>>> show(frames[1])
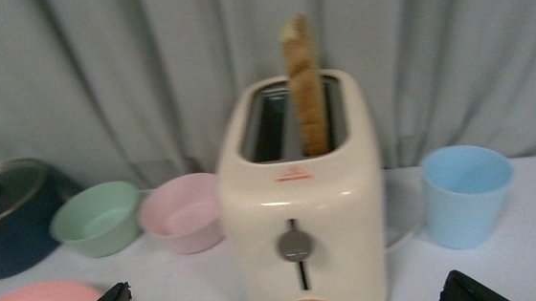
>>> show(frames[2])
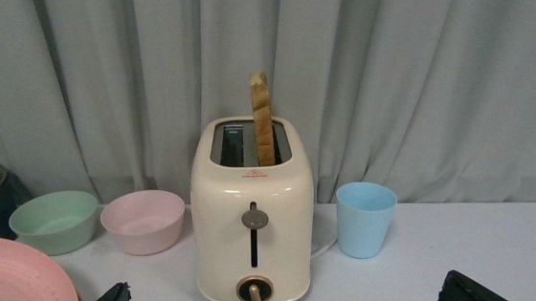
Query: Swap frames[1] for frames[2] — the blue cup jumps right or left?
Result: left
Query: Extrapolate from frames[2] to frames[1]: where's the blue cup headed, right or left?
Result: right
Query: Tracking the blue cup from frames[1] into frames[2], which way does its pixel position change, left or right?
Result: left
